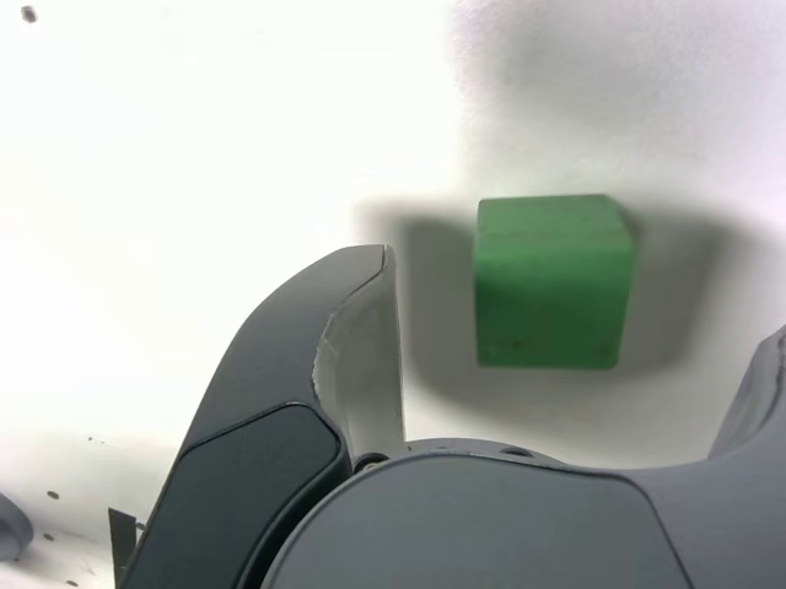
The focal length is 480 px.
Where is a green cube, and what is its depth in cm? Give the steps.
Pixel: (553, 284)
Opposite edges: (473, 282), (633, 282)
Size in the image = 633 - 473 = 160 px
True size ~ 3.9 cm
Depth = focal length * true size / size in the image = 480 * 3.9 / 160 = 11.7 cm
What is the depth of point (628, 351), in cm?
17.9
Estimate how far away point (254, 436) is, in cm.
7.0
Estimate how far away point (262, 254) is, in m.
0.188
